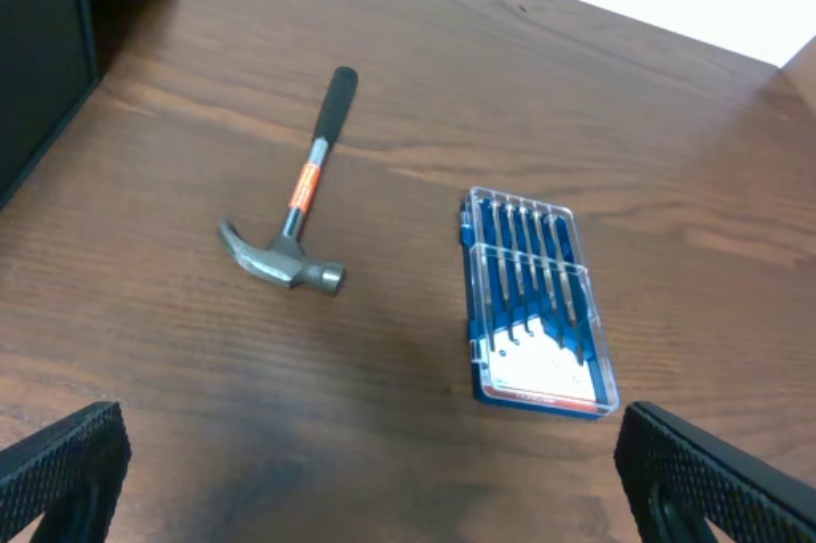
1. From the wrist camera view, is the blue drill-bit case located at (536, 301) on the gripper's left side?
No
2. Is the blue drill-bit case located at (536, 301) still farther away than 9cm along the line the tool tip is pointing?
Yes
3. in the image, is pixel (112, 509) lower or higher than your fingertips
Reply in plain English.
In the image, pixel (112, 509) appears lower than the fingertips.
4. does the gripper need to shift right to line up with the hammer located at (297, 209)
No
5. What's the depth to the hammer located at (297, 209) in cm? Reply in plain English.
From the look of it, the hammer located at (297, 209) is 27.2cm from the camera.
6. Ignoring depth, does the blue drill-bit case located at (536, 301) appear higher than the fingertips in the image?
Yes.
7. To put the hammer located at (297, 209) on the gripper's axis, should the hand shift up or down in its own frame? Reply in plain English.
In the gripper's own frame, the vertical direction toward the hammer located at (297, 209) is down.
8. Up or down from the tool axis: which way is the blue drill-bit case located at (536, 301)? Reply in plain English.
In the end effector's frame, pointing straight at the blue drill-bit case located at (536, 301) requires the gripper to move down.
